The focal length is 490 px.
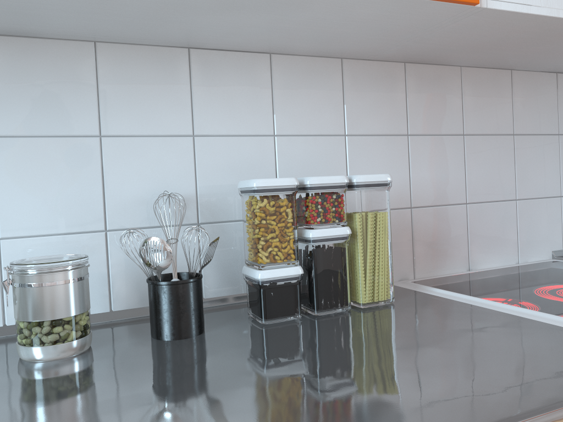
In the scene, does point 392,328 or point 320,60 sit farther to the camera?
point 320,60

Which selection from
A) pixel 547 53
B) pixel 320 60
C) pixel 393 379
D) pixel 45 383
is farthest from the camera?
pixel 547 53

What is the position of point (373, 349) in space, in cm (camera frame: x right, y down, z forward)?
(15, 21, 71)

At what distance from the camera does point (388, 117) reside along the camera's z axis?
1.22 metres

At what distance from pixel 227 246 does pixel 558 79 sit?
1.14 metres

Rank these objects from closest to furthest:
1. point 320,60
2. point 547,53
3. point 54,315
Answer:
1. point 54,315
2. point 320,60
3. point 547,53

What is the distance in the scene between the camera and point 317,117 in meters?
1.14

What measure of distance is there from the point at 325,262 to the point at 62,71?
24.4 inches

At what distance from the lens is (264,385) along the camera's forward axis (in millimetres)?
597

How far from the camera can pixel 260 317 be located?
87cm

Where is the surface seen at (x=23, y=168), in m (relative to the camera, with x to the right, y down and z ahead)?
(-0.45, -0.07, 0.90)

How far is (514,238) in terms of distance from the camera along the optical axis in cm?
139

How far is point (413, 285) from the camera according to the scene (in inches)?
45.4

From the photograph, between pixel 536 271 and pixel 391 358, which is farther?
pixel 536 271

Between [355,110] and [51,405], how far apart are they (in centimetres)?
90

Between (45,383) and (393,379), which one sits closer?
(393,379)

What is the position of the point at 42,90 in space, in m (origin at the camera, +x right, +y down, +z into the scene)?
(-0.42, -0.22, 0.91)

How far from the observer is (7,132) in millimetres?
893

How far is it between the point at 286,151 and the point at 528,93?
799 millimetres

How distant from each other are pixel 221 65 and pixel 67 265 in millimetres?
543

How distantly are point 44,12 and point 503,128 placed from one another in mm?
1186

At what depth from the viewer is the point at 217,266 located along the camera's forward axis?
3.44ft

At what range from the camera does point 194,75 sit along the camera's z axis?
1.03 m
